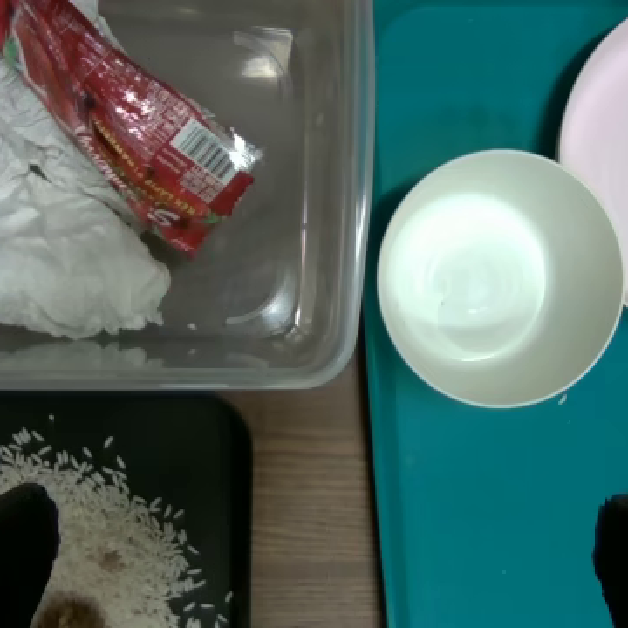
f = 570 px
To center on the small white cup, the arm must translate right.
The red snack wrapper lies roughly 21 centimetres from the fingertips.
The fingertips would draw level with the small white cup after a forward move of 21 centimetres.
